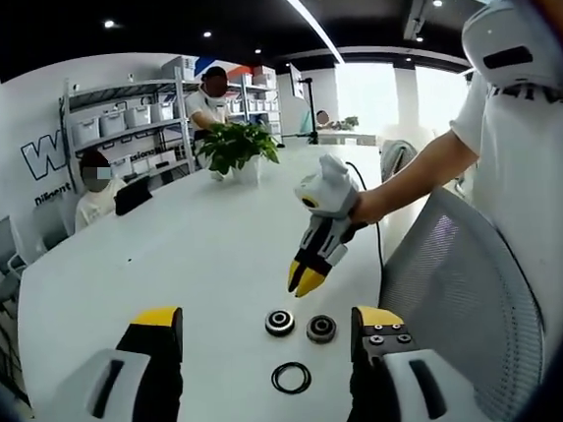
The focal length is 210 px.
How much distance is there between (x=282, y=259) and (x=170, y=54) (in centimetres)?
369.8

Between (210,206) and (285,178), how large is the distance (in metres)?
0.39

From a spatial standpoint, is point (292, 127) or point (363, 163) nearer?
point (363, 163)

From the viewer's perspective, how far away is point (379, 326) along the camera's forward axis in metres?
0.08

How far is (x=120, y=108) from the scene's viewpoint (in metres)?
1.86

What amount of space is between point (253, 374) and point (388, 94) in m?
5.91

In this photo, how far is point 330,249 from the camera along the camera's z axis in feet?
0.91

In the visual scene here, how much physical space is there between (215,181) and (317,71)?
5.51 m

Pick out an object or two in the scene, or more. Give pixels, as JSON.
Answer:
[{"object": "long strip light", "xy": [298, 5]}, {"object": "white wall", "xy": [23, 123]}, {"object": "dark ceiling", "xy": [160, 15]}]

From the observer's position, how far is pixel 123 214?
0.77m

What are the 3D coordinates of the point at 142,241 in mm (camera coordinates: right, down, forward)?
(-435, 94, 542)

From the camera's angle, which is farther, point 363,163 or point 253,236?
point 363,163

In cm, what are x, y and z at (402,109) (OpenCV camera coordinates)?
(315.4, -262.9, 425.2)

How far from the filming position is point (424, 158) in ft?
0.97

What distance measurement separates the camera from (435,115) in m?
3.85

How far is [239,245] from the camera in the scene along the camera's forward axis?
1.629 ft

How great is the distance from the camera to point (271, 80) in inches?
168.09

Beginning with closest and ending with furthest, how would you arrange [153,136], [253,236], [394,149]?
[253,236]
[394,149]
[153,136]
